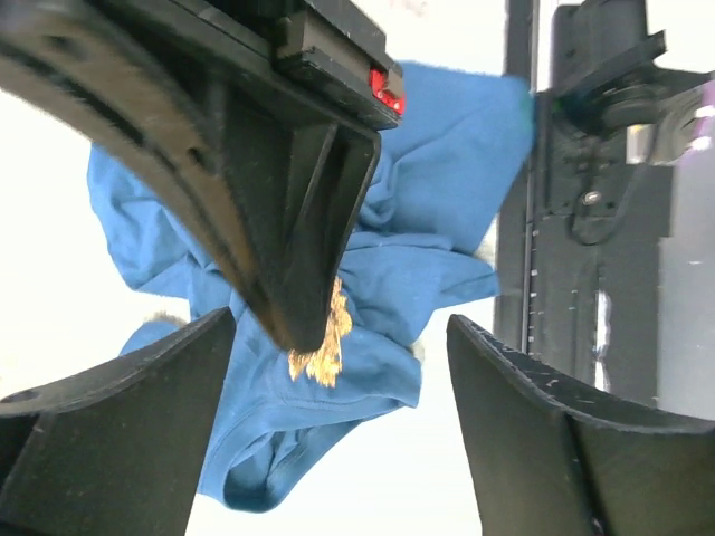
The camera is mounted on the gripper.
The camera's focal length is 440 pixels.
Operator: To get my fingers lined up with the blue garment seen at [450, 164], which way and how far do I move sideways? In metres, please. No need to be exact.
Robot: 0.09 metres to the right.
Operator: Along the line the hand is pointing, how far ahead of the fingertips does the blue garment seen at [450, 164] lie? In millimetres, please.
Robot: 258 millimetres from the fingertips.
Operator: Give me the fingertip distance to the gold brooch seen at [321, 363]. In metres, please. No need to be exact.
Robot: roughly 0.02 metres
